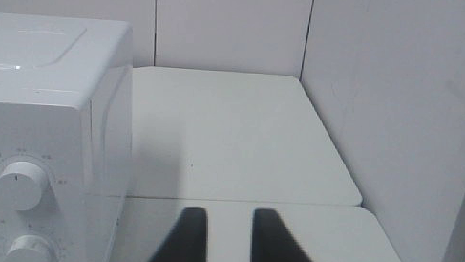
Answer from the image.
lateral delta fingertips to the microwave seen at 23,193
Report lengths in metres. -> 0.160 m to the left
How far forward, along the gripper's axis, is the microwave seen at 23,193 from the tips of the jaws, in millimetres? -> Around 236 mm
